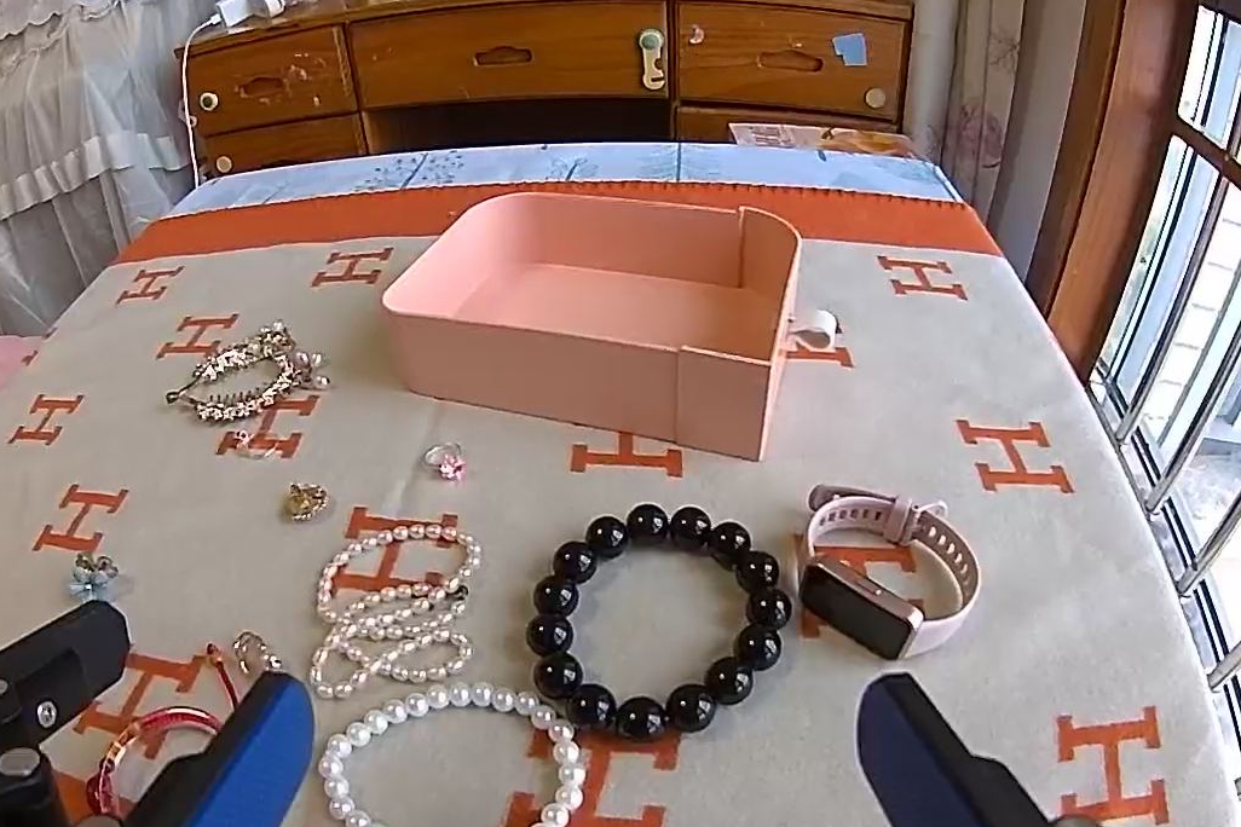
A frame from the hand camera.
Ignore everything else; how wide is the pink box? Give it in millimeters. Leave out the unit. 184
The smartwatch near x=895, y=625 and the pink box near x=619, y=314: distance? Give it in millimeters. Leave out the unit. 220
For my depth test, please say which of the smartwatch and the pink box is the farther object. pink box
